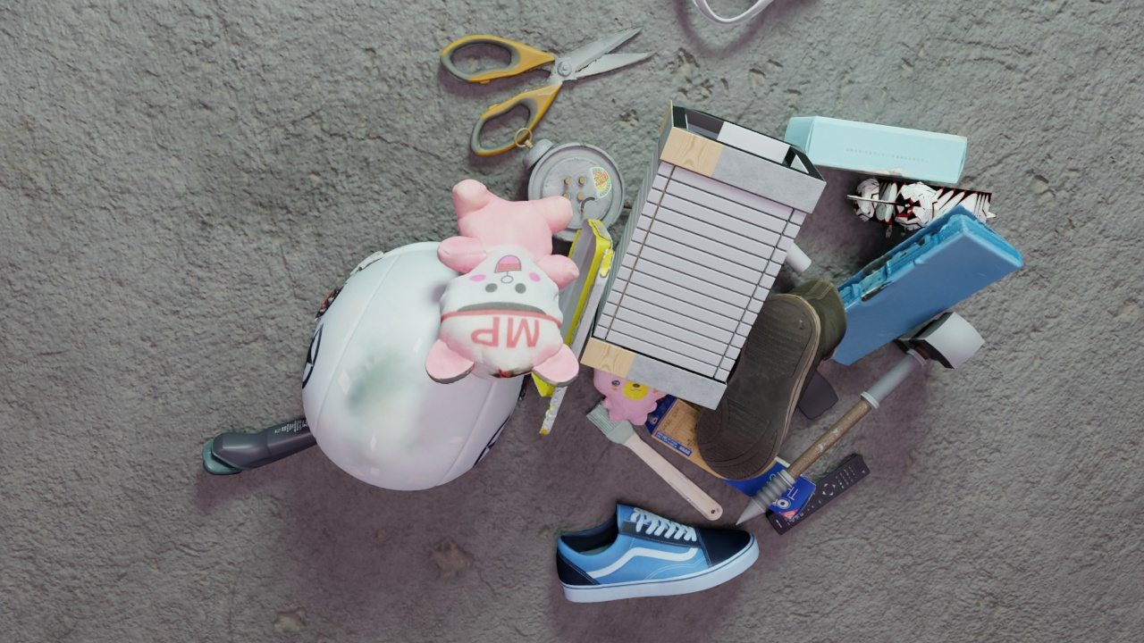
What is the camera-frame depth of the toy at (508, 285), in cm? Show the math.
Opposite edges: (478, 180), (479, 377)
Actual span parallel to the image plane ≈ 18.7 cm
Apparent span = √((479 - 478)² + (377 - 180)²) = 197 px
Focal length ≈ 820 px
Distance = focal length × actual span / apparent span = 820 × 18.7 / 197 = 77.8 cm
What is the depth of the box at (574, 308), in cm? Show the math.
Opposite edges: (600, 221), (540, 433)
Actual span parallel to the image plane ≈ 22.8 cm
Apparent span = √((600 - 540)² + (433 - 221)²) = 220 px
Distance = focal length × actual span / apparent span = 820 × 22.8 / 220 = 85.0 cm
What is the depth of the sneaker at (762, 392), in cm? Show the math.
Opposite edges: (826, 280), (717, 475)
Actual span parallel to the image plane ≈ 24.1 cm
Apparent span = √((826 - 717)² + (475 - 280)²) = 223 px
Distance = focal length × actual span / apparent span = 820 × 24.1 / 223 = 88.6 cm
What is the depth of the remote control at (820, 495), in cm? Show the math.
Opposite edges: (771, 525), (864, 460)
Actual span parallel to the image plane ≈ 14.0 cm
Apparent span = √((864 - 771)² + (525 - 460)²) = 113 px
Distance = focal length × actual span / apparent span = 820 × 14.0 / 113 = 101.6 cm
